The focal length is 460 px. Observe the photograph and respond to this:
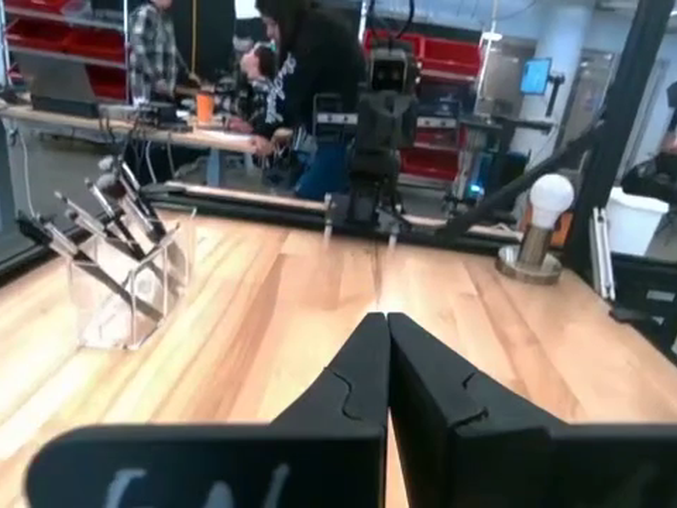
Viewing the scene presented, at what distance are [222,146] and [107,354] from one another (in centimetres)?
162.4

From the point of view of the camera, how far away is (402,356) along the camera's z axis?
0.08m

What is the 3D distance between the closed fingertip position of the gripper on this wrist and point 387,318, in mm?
8

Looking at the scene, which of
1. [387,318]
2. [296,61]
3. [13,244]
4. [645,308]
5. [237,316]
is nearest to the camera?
[387,318]

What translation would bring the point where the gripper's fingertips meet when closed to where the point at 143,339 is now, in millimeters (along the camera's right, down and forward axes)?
(-186, 56, 299)

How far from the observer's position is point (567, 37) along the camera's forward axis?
12.074 feet

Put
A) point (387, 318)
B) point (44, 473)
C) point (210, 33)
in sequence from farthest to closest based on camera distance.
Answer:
1. point (210, 33)
2. point (387, 318)
3. point (44, 473)

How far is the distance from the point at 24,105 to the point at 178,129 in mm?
660

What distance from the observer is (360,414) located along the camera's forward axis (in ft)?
0.20

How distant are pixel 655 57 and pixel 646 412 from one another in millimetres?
508

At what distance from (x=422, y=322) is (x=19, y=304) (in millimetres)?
406

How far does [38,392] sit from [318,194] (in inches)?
66.85

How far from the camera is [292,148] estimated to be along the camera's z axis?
194.1cm

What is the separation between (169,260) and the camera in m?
0.45

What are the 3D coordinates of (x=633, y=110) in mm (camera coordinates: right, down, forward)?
(431, -209, 654)

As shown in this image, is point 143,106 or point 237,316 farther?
point 143,106

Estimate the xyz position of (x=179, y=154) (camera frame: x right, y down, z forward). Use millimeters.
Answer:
(-724, -453, 2098)

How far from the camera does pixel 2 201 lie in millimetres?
2473

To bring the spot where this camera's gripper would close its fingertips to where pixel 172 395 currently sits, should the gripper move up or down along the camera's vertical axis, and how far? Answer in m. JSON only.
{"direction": "down", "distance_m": 0.088}

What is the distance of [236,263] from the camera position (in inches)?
23.34

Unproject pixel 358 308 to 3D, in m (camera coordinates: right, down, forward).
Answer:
(0.023, 0.062, 0.521)

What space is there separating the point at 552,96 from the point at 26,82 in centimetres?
338.4

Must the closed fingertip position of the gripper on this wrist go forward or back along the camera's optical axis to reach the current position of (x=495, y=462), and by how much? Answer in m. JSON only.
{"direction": "back", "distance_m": 0.062}

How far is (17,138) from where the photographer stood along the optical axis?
8.297 ft

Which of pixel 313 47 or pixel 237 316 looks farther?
pixel 313 47

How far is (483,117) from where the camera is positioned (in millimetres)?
3520

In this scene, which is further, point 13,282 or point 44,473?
point 13,282
